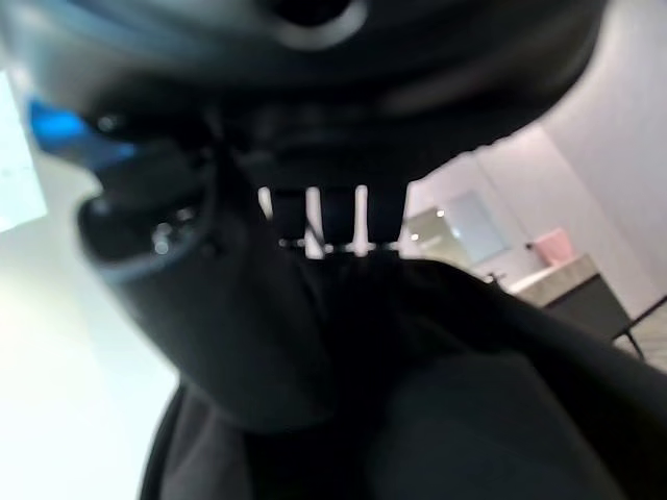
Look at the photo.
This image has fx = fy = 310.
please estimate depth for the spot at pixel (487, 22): 4.3 centimeters
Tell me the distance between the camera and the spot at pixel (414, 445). 6.4 centimeters
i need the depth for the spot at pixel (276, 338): 6.2 centimeters
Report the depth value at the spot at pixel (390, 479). 6.2 centimeters
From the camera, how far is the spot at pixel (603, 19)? 5.0 centimeters
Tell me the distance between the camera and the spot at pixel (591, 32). 4.9 centimeters
